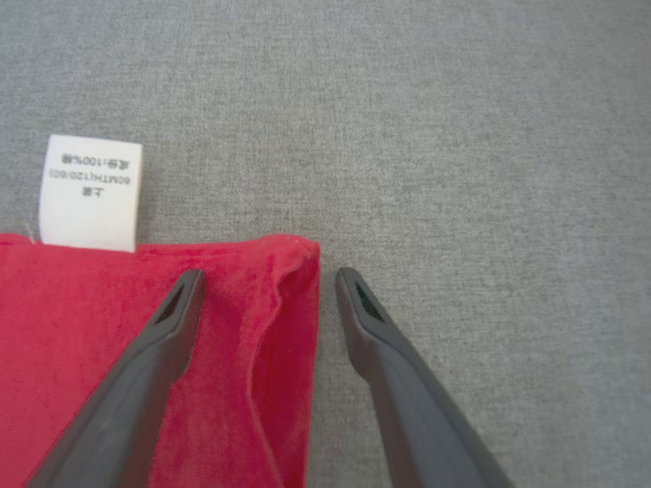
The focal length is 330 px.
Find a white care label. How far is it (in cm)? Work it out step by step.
Position in the image: (92, 173)
Edge pixels: (85, 247), (94, 138)
Size in the image = √((94 - 85)² + (247 - 138)²) = 109 px
True size ≈ 3.3 cm
Distance = focal length · true size / size in the image = 330 · 3.3 / 109 = 10.0 cm
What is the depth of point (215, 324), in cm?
10.2
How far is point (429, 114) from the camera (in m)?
0.121
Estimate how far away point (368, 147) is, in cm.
11.6
